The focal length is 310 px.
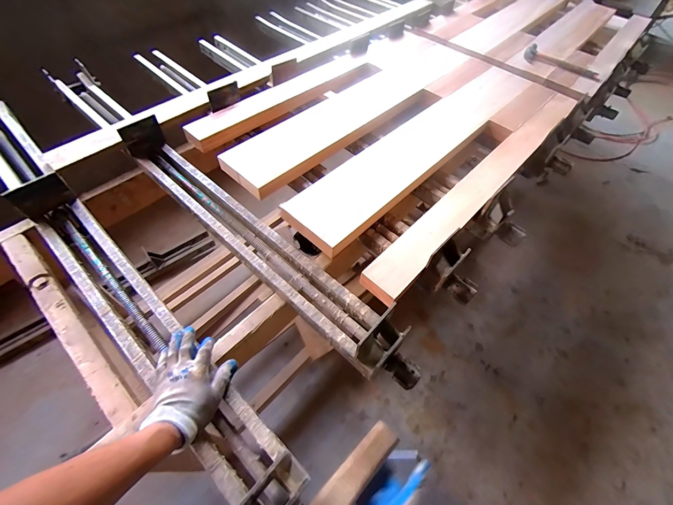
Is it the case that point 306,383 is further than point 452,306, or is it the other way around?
point 452,306

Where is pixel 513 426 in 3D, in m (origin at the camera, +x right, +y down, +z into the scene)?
(0.700, 0.687, 1.237)

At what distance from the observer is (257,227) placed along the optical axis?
815mm

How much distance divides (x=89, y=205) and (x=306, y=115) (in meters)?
0.73

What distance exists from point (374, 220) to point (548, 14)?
168.9cm

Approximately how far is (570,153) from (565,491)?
2.12m

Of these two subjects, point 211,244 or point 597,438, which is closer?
point 597,438

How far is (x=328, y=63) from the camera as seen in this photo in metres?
1.19

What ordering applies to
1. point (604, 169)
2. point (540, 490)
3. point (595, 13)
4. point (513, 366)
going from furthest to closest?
1. point (604, 169)
2. point (595, 13)
3. point (513, 366)
4. point (540, 490)

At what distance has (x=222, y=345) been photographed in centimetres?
67.0

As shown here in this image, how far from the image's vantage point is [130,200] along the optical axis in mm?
1012

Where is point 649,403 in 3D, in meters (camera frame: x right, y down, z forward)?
(1.289, 0.620, 1.286)

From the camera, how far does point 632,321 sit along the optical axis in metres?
1.51

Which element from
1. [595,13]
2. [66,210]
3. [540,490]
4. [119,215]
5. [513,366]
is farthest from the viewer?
[595,13]

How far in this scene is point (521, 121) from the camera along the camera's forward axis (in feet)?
3.38

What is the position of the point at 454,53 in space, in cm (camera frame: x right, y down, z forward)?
(48.7, -81.9, 128.5)

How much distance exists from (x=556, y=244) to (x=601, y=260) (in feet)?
0.74

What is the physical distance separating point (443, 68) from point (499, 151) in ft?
1.71

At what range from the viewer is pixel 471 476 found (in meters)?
1.15

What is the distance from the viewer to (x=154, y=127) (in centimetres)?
98.7

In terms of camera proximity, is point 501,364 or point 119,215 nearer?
point 119,215

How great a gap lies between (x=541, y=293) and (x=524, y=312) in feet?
0.41

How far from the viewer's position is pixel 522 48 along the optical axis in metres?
1.32
